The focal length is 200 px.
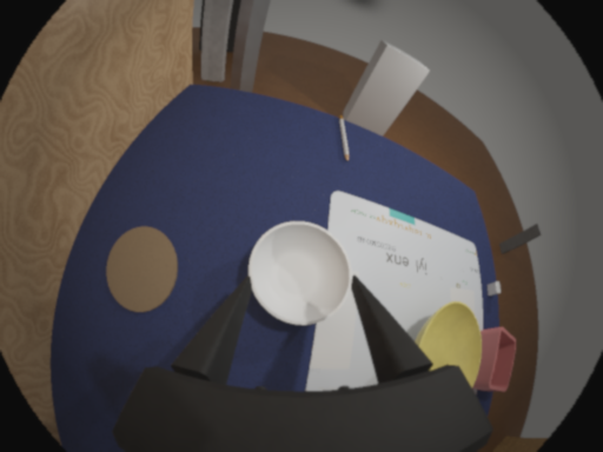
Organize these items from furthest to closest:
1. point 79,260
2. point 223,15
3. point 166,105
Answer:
1. point 223,15
2. point 166,105
3. point 79,260

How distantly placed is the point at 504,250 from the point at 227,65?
12.499 feet

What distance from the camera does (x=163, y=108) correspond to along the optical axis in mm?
292

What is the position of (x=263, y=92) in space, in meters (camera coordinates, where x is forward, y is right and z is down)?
(1.462, -0.330, -1.152)

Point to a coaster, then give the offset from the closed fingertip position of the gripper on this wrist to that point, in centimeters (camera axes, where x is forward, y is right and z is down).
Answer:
(141, 268), offset (0.6, -18.4, 0.0)

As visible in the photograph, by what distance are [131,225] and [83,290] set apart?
11.7cm

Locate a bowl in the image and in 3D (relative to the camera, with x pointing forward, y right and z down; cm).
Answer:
(300, 273), at (23.1, -0.1, 5.5)

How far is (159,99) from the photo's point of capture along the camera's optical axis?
26.8 cm

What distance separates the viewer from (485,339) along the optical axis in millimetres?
241

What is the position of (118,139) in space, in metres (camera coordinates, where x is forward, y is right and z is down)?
(0.207, -0.291, -0.138)

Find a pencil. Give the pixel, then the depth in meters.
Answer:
[343, 135], 0.364 meters

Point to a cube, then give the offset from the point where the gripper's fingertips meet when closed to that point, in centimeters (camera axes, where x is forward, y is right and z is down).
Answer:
[494,288], offset (13.4, 45.4, 9.9)

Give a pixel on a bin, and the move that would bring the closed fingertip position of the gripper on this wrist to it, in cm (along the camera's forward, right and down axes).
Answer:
(488,351), offset (4.4, 36.4, 19.5)

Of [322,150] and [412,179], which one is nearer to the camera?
[322,150]

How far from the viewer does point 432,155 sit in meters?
1.819

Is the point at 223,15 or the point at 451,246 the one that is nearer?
the point at 451,246

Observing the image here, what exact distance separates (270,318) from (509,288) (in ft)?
9.296

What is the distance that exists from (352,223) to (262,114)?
0.263 m

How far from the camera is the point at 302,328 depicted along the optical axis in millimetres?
208

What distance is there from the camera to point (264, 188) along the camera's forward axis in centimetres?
27.2

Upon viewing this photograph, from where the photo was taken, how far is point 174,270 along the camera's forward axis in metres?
0.192

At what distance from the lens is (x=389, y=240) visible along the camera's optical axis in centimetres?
29.2
